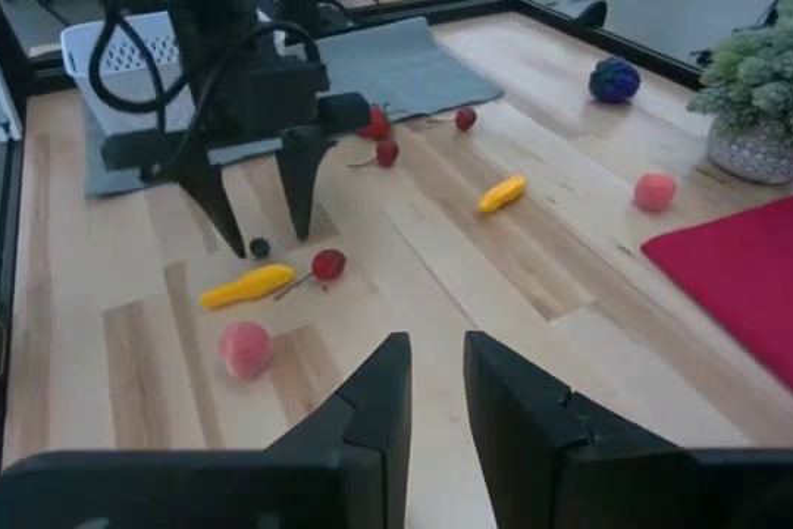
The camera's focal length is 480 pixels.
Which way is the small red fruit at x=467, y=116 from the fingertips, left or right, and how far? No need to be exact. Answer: right 3in
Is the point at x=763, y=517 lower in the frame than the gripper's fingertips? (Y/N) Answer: Y
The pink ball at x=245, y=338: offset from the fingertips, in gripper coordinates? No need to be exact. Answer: left 4in, down 3in and forward 6in
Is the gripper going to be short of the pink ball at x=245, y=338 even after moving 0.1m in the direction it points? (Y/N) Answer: Y
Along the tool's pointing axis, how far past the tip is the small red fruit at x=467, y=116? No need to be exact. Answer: 17in
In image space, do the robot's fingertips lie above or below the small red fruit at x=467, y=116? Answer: below
